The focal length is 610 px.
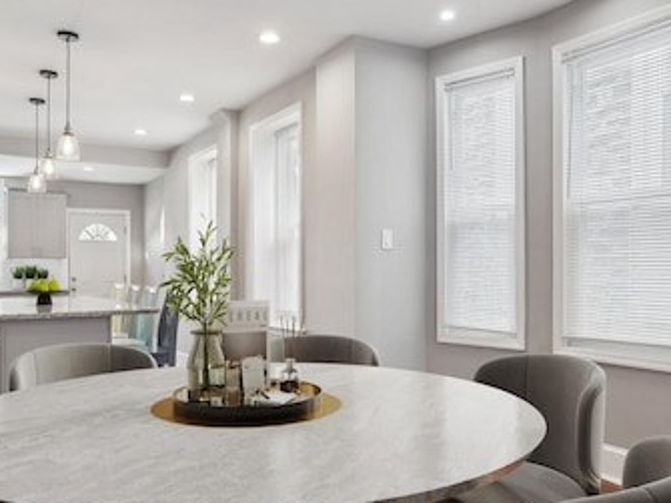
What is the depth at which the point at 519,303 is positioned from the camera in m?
3.68

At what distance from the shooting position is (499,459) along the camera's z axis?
3.80 feet

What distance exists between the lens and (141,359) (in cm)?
242

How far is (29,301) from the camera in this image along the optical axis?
506 centimetres

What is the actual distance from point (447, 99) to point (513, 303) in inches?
56.7

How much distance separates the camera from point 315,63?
14.7ft

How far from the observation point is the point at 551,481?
179 cm

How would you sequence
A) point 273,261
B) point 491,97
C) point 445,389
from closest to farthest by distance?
1. point 445,389
2. point 491,97
3. point 273,261

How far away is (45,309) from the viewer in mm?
3942

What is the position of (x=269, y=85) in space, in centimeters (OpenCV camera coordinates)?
(-54, -136, 502)

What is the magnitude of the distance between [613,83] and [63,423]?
3.12 meters

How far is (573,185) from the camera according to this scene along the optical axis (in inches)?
136

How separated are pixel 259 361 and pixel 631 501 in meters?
0.98

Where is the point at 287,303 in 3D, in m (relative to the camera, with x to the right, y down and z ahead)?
(-0.41, 0.45, 5.13)

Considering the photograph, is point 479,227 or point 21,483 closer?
point 21,483

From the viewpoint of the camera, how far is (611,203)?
3.28 metres

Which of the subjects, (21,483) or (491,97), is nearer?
(21,483)

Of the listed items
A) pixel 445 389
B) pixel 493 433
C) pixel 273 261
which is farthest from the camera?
pixel 273 261

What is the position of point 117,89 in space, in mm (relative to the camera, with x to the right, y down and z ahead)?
(-1831, -1353, 5104)

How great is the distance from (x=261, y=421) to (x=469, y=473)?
1.84ft

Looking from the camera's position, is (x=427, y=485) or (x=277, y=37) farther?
(x=277, y=37)

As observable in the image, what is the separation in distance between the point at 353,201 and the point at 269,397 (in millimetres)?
2465

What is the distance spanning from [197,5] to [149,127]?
3167mm
